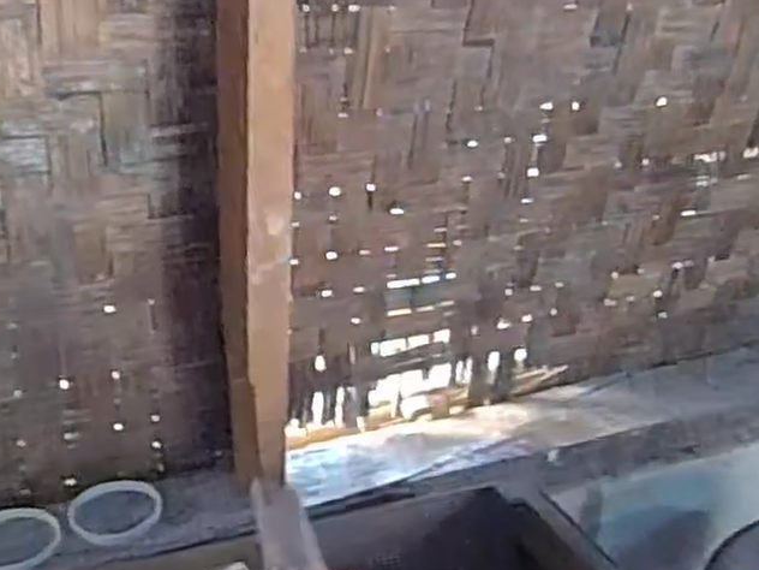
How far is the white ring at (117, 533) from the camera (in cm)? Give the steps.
Opposite edges: (66, 521), (164, 504)
True size ≈ 10.2 cm
Size in the image = √((164 - 66)² + (521 - 504)²) = 99 px
Focal length ≈ 880 px
Distance from the camera = focal length · true size / size in the image = 880 · 10.2 / 99 = 90.7 cm
